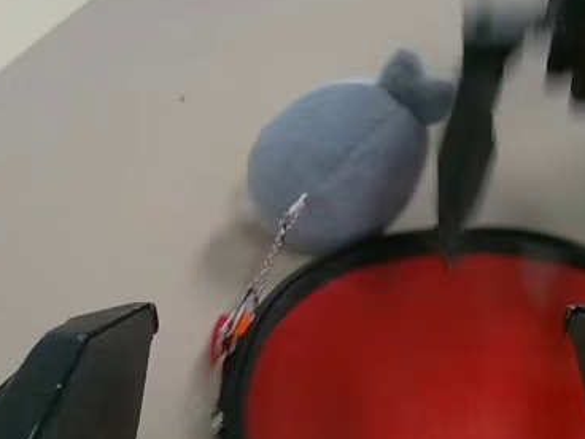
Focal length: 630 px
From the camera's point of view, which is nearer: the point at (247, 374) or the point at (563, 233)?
The point at (247, 374).

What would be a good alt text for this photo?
A blue-grey plush toy sits on a pale surface beside a red object with a black rim and a twisted cord.

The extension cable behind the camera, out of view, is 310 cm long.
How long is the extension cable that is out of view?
The extension cable is 310 cm long.

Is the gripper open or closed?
The gripper is open.

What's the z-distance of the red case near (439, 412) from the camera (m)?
0.21 metres.

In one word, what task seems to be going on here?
Picking

